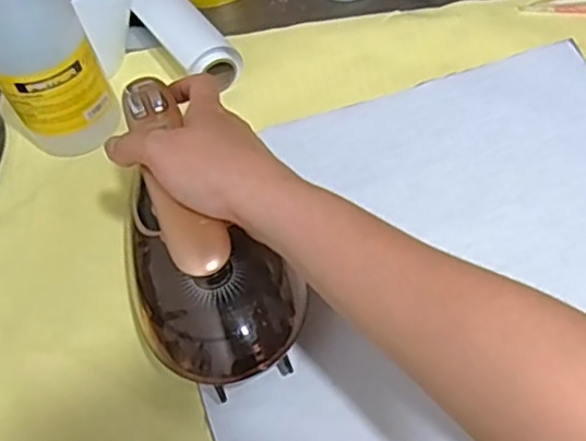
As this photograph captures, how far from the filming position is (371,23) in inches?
26.02

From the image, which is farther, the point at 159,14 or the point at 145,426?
the point at 159,14

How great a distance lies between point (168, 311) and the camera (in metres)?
0.478

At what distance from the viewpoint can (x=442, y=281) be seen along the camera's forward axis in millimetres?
327

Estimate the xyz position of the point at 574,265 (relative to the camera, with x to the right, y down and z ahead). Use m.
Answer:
(0.212, 0.034, 0.513)

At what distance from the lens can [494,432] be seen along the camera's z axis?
1.009ft

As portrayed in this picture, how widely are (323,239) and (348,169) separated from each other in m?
0.227

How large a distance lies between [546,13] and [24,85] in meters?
0.464

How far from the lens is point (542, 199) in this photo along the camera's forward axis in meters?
0.546

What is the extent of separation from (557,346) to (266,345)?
0.703 feet

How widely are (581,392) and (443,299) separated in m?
0.071

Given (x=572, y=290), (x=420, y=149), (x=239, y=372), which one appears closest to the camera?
(x=239, y=372)

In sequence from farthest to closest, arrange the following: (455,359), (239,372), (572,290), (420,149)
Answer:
1. (420,149)
2. (572,290)
3. (239,372)
4. (455,359)

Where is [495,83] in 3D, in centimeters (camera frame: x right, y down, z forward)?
(18.3, -12.3, 61.4)

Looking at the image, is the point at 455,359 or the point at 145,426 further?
the point at 145,426

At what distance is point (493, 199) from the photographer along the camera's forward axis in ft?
1.808

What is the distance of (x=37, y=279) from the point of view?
55.5 cm

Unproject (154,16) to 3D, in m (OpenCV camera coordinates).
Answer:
(-0.120, -0.179, 0.623)

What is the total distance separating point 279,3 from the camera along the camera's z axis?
0.702 meters

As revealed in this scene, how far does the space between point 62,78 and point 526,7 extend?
425 millimetres

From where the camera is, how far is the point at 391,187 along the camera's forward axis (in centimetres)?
56.4

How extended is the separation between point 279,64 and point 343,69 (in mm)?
58

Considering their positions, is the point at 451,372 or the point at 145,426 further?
the point at 145,426
